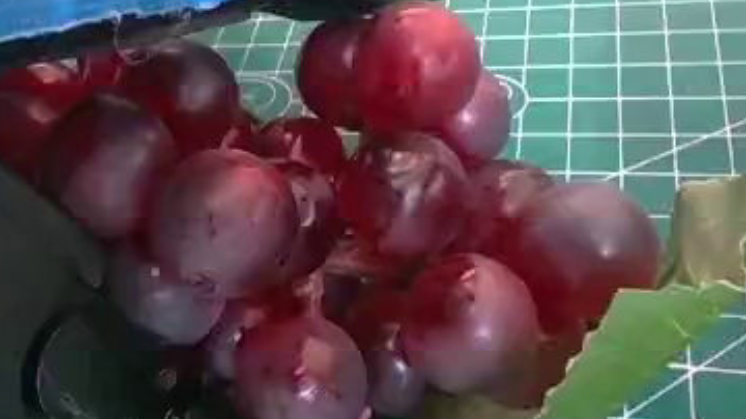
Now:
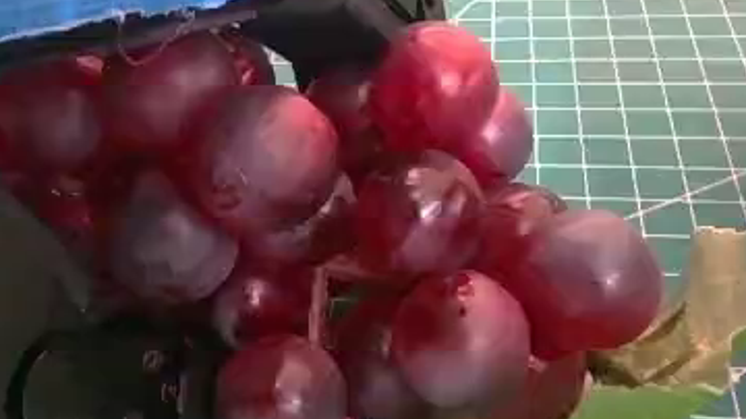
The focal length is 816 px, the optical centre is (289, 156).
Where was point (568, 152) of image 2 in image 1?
[604, 83]
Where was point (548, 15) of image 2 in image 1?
out of view
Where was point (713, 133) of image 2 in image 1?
out of view
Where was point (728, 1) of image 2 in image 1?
out of view
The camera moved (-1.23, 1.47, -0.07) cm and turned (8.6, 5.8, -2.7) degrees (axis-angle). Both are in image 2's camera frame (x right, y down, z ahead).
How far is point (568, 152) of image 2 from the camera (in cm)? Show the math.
In image 1: (604, 83)
Lens distortion: small
Without the rotation = (604, 83) rotated by (-8.6, -5.8, 2.7) degrees = (512, 219)
Disparity in y = 219 − 152 = 67 px
Pixels from centre = 219 − 156 = 63 px
Depth = (focal length × move down − pixels from centre × move ahead) / disparity = (816 × 1.47 − 63 × (-0.07)) / 67 = (1199.52 − (-4.41)) / 67 = 1203.93 / 67 = 18.0 cm
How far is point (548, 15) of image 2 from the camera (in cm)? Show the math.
In image 1: out of view, so can't triangulate
Depth ≈ 22.1 cm
